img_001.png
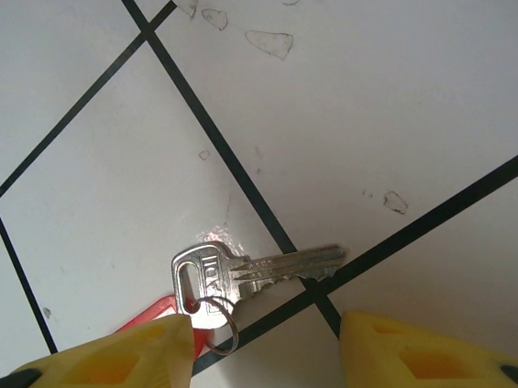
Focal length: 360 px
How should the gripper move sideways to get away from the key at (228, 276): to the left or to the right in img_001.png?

right

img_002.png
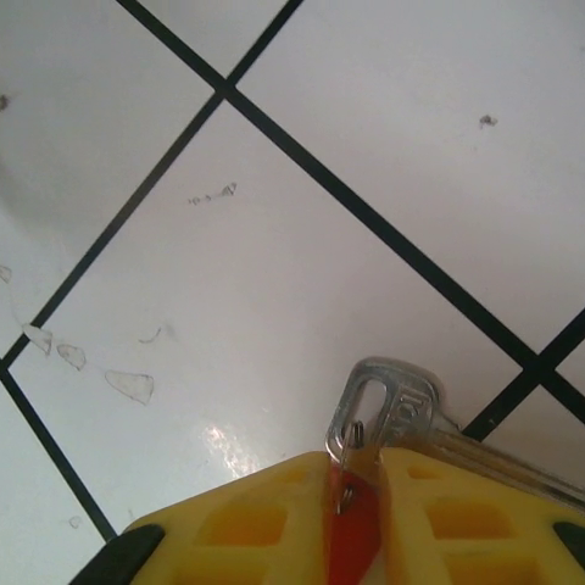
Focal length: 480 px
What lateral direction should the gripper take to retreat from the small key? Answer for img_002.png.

left

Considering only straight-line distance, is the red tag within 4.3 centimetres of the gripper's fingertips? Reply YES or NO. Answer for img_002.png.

YES

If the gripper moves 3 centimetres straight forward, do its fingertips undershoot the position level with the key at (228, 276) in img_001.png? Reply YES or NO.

NO

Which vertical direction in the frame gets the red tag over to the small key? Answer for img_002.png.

up

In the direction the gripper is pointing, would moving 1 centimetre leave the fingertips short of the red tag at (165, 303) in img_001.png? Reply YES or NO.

YES

